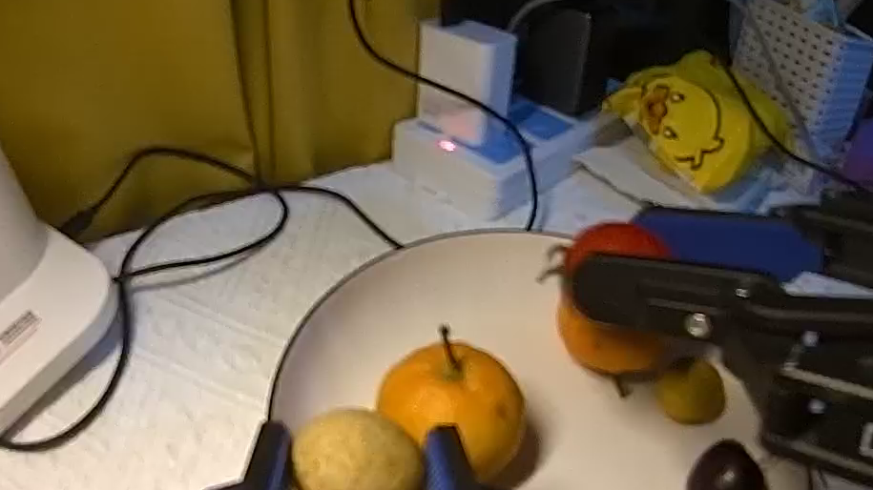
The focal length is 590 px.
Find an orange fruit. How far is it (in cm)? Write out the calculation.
Pixel: (456, 386)
Edges: (396, 365), (521, 438)
Size in pixels = sqrt((521 - 396)**2 + (438 - 365)**2) = 145 px
True size ~ 4.0 cm
Depth = focal length * true size / size in pixels = 590 * 4.0 / 145 = 16.3 cm
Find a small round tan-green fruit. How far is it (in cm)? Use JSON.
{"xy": [356, 463], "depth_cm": 10.6}
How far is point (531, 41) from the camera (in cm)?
30.0
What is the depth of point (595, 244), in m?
0.149
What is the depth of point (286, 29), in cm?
24.1
